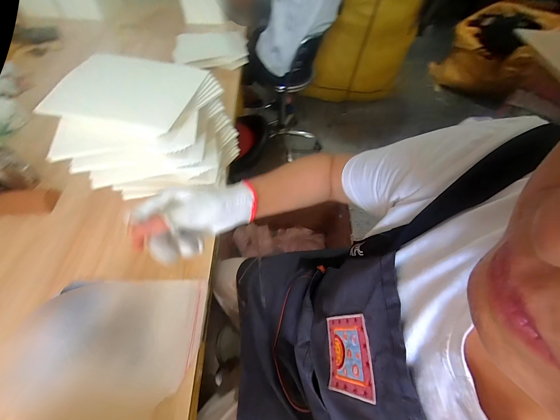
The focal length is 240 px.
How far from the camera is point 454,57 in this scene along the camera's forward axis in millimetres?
1832

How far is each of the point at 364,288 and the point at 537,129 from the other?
20.2 cm

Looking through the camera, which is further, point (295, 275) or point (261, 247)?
point (261, 247)

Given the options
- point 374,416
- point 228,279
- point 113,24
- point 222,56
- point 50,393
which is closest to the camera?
point 374,416

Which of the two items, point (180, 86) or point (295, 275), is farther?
point (295, 275)

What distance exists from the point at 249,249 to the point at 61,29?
132.8 cm

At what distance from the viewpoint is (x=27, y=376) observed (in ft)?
1.33

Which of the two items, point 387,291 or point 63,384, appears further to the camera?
point 63,384

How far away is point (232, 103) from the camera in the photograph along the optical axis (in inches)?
41.31

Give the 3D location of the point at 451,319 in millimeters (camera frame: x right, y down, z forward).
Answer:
(126, 81, 174)

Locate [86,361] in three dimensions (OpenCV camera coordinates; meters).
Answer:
(-0.351, 0.274, 0.428)

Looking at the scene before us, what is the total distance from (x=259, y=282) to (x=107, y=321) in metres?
0.32

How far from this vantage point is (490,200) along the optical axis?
17.9 centimetres

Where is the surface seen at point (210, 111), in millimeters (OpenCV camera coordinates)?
(-148, -210, 505)

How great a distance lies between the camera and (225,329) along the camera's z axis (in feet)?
3.27

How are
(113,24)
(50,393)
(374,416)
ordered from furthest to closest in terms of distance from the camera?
1. (113,24)
2. (50,393)
3. (374,416)

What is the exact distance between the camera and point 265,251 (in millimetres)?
1369

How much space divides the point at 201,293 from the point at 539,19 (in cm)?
244.5

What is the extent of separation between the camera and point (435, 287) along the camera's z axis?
19.1 centimetres

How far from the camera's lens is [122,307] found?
47.8cm

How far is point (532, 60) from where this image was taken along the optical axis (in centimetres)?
149.4

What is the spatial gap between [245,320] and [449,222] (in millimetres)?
499

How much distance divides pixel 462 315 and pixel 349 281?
14.3cm
